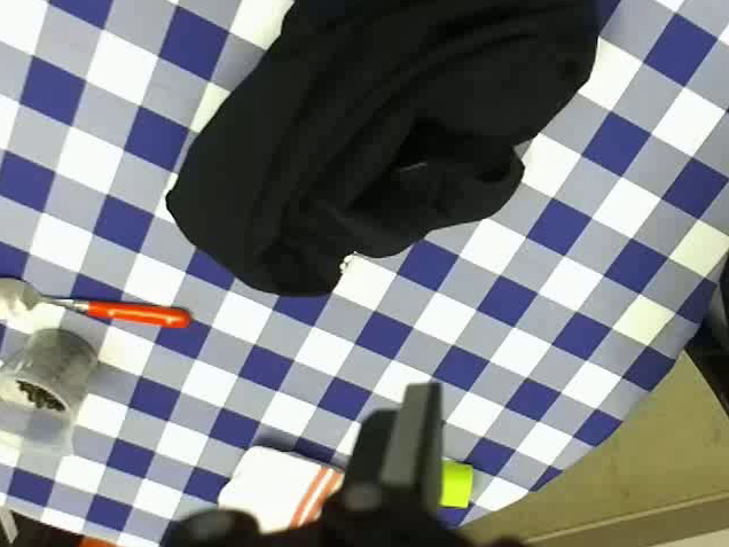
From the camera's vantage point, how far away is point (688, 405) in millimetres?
1877

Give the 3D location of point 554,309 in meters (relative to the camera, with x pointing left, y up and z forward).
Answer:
(-0.176, -0.033, 0.766)

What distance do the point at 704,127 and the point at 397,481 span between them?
2.051ft

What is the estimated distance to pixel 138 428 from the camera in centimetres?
87.6

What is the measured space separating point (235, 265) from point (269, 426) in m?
0.252

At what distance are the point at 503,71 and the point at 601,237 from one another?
0.223 meters

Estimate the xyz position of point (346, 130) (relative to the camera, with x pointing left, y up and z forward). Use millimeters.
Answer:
(10, 97, 590)

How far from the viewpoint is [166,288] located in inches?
30.94

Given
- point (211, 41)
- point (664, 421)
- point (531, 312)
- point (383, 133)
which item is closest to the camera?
point (383, 133)

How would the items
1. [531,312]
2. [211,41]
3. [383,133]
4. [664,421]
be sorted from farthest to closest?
[664,421]
[531,312]
[211,41]
[383,133]

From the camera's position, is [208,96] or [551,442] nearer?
[208,96]

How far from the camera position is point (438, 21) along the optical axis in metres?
0.559

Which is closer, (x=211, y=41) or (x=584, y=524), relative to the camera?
(x=211, y=41)

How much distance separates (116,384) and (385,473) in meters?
0.761

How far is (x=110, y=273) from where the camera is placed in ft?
2.567

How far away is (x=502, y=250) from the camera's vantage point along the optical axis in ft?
2.423

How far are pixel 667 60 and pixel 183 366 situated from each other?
1.691 ft

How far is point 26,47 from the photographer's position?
2.265 ft

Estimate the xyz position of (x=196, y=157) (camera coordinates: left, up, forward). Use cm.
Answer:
(12.0, 8.5, 65.8)

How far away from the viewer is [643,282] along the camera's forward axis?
744 millimetres

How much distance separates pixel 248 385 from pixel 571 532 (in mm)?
1558

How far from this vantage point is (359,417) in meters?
0.851

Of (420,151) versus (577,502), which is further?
(577,502)
